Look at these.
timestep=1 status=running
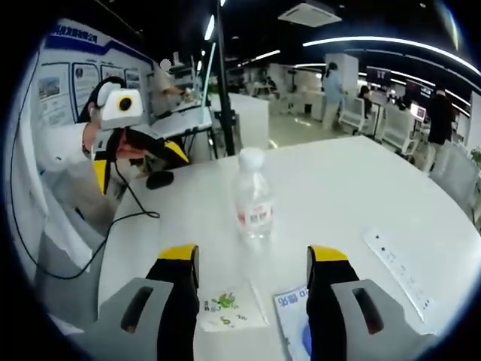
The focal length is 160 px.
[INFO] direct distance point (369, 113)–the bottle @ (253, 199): 3006 mm.
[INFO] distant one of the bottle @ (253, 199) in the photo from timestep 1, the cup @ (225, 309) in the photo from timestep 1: The bottle.
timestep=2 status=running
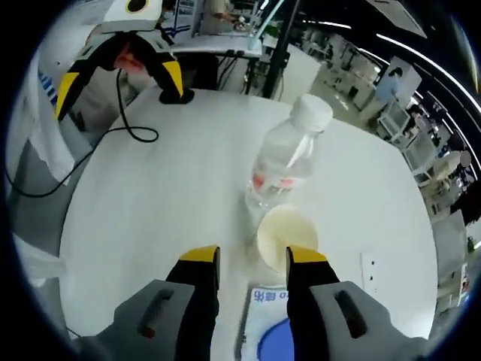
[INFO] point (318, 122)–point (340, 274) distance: 244 mm.
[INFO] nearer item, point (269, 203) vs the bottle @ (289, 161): The bottle @ (289, 161).
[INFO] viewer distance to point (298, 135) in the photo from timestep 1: 2863 mm.
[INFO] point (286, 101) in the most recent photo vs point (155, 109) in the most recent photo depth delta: 1445 mm.
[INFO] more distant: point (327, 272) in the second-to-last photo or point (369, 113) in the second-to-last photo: Point (369, 113) in the second-to-last photo.
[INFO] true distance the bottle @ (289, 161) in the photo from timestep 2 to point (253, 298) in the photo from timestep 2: 170 mm.
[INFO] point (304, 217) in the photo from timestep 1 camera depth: 318 mm.
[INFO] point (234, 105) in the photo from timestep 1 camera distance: 1755 mm.
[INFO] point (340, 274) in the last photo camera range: 194 mm.
